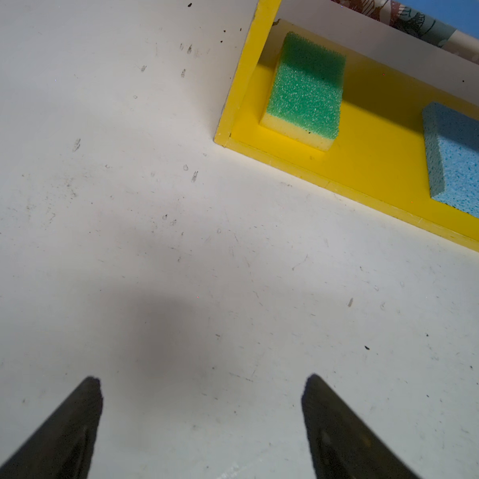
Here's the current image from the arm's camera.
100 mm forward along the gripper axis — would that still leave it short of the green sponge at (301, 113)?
yep
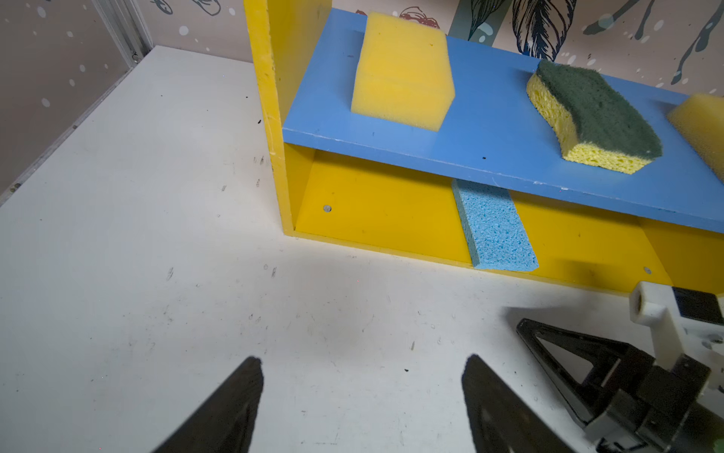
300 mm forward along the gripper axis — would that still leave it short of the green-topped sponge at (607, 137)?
nope
